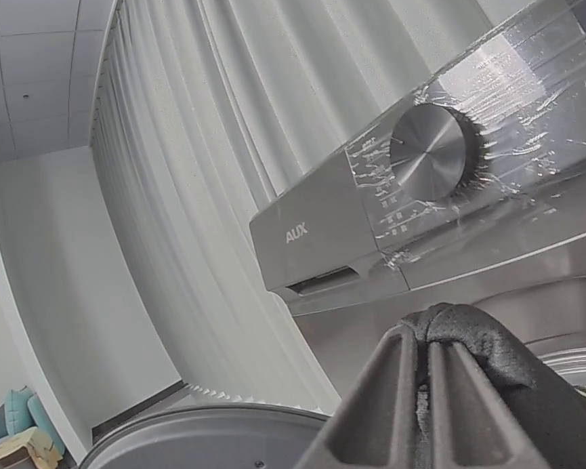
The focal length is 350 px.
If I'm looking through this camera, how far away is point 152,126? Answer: Close to 221.7 centimeters.
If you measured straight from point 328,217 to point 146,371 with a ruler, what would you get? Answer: Around 432.4 centimeters.
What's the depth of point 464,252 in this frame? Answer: It's about 21.3 centimeters away.
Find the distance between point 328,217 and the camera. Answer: I'd say 31.1 centimeters.
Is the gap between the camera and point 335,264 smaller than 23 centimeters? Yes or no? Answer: No
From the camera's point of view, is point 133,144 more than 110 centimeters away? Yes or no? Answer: Yes
